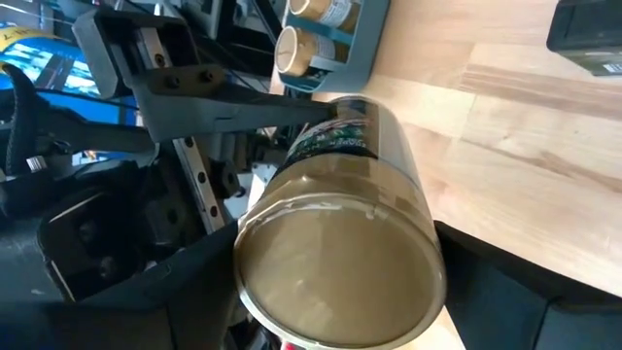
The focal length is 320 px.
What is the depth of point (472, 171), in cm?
31.1
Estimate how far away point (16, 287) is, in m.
0.111
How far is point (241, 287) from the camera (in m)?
0.088
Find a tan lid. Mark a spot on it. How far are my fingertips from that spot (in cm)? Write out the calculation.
Where the fingertips would meet: pixel (342, 233), depth ≈ 11.0 cm
Tan lid: pixel (340, 263), depth ≈ 8.0 cm
Forward = object depth - fingertip depth = 8.0 - 11.0 = -3.0 cm
Right of the fingertips ≈ -0.3 cm
Down from the fingertips ≈ 0.3 cm
Total distance = sqrt(forward^2 + right^2 + down^2) = sqrt((-3.0)^2 + (-0.3)^2 + 0.3^2) = 3.0 cm
